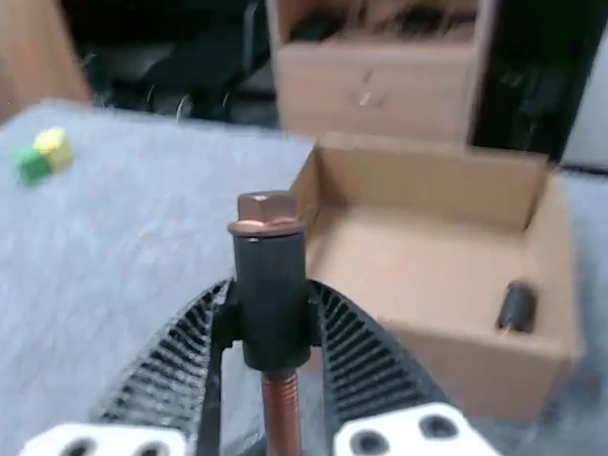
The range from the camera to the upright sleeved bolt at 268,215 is eleven centimetres.
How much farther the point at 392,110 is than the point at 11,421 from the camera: seventy-seven centimetres.
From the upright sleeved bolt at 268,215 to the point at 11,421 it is twenty-eight centimetres.
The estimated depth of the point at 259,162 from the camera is forty-nine centimetres.
